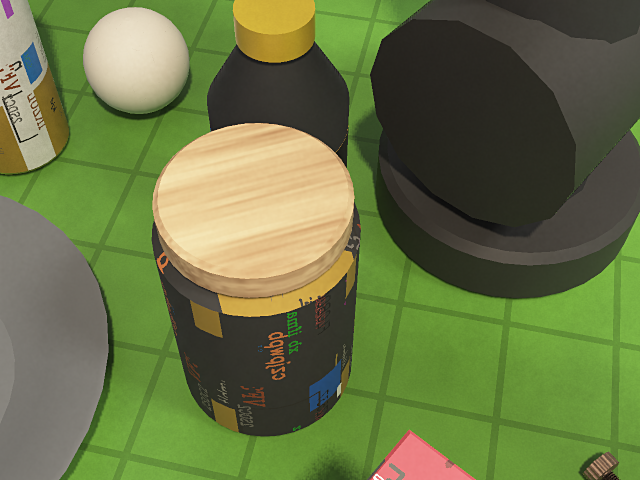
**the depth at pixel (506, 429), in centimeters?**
The depth of pixel (506, 429) is 37.1 centimeters.

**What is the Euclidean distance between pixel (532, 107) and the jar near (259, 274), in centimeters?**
The direct distance between pixel (532, 107) and the jar near (259, 274) works out to 12.3 centimeters.

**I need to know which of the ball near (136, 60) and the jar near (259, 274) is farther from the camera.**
Comparing the ball near (136, 60) with the jar near (259, 274), the object at greater depth is the ball.

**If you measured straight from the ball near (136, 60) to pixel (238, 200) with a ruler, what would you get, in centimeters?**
The ball near (136, 60) and pixel (238, 200) are 18.3 centimeters apart.

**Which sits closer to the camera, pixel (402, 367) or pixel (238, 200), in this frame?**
Of pixel (402, 367) and pixel (238, 200), the one in front from the camera's view is pixel (238, 200).

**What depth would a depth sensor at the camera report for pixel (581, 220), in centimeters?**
Measured from the camera, pixel (581, 220) is 39.5 centimeters away.

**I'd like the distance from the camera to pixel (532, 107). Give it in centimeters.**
Seen from the camera, pixel (532, 107) lies at a depth of 31.8 centimeters.

